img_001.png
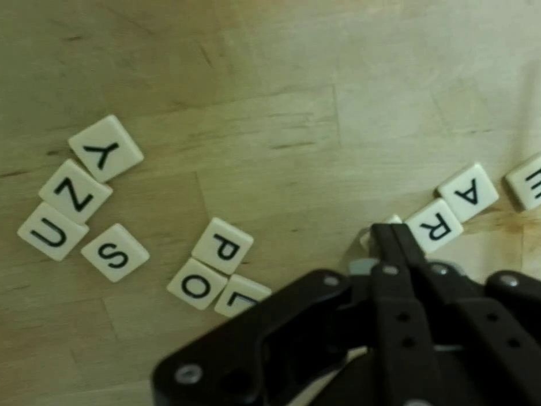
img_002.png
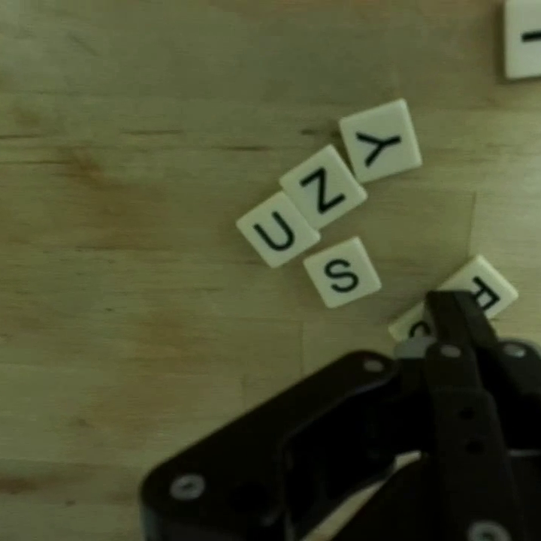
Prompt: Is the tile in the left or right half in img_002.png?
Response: right

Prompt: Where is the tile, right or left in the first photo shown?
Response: left

